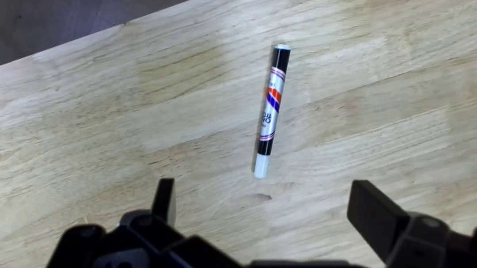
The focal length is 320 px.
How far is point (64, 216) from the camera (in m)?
0.395
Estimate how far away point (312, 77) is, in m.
0.352
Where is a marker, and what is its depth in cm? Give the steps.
Pixel: (270, 110)
Edge pixels: (258, 178), (283, 44)
Apparent size = √((283 - 258)² + (178 - 44)²) = 136 px
Physical size ≈ 14.8 cm
Distance = focal length · physical size / apparent size = 320 · 14.8 / 136 = 34.8 cm
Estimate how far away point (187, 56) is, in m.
0.341
